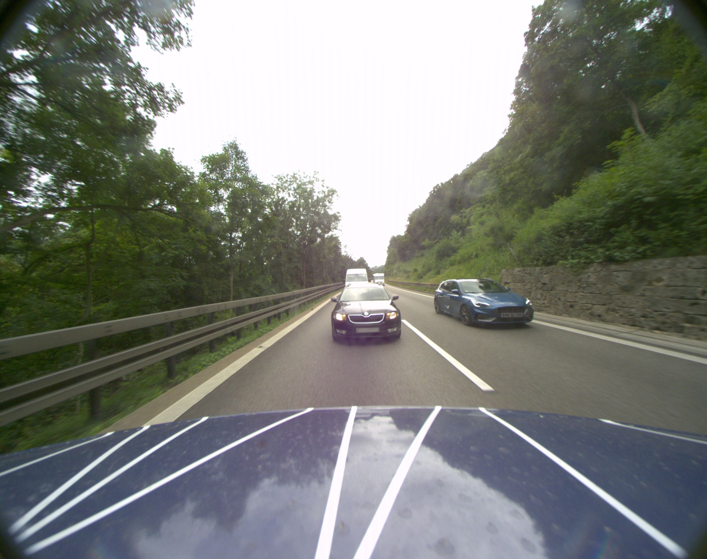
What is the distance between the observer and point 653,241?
239 inches

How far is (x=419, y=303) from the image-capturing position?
15.1 metres

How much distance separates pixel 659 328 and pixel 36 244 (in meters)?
15.2

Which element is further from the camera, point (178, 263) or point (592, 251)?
point (178, 263)

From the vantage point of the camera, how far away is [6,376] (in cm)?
235

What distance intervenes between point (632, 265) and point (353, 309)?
7.43 meters

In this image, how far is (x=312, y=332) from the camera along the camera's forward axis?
825 centimetres

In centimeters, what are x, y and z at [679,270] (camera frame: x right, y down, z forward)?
(715, -25, 547)

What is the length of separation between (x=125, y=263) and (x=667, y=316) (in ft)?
57.1

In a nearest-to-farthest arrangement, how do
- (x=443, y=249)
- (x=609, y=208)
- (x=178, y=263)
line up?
(x=609, y=208) → (x=178, y=263) → (x=443, y=249)

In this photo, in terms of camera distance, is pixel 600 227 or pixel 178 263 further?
pixel 178 263

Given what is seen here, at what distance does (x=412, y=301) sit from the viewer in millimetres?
16526

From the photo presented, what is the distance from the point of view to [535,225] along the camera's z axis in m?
11.9

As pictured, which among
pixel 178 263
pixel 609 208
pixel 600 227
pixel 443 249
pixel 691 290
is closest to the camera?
pixel 691 290

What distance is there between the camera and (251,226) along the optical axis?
20541 millimetres

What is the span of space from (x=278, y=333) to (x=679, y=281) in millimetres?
10328

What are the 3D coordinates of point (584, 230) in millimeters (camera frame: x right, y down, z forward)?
(7218, -1614, 7818)

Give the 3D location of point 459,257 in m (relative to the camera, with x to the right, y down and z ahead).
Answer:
(12.69, -3.04, 30.23)

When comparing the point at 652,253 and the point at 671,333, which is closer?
the point at 671,333

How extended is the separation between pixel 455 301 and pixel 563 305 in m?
3.41

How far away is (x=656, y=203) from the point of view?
5783 millimetres

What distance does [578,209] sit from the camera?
331 inches

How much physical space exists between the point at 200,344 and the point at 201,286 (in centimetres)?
1457
